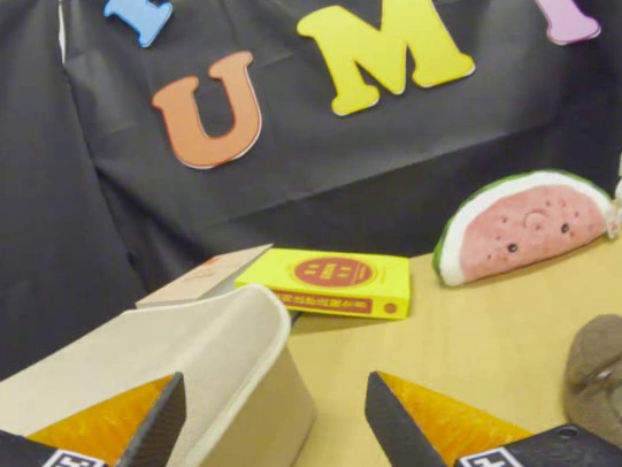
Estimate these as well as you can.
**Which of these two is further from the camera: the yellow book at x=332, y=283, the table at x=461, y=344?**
yellow book

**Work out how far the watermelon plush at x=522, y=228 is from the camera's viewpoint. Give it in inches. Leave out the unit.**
19.5

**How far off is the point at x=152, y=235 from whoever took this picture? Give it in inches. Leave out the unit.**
42.2

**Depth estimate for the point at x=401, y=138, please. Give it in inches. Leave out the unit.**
32.6

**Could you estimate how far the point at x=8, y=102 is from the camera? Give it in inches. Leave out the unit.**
30.6

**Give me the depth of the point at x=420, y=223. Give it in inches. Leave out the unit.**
34.1

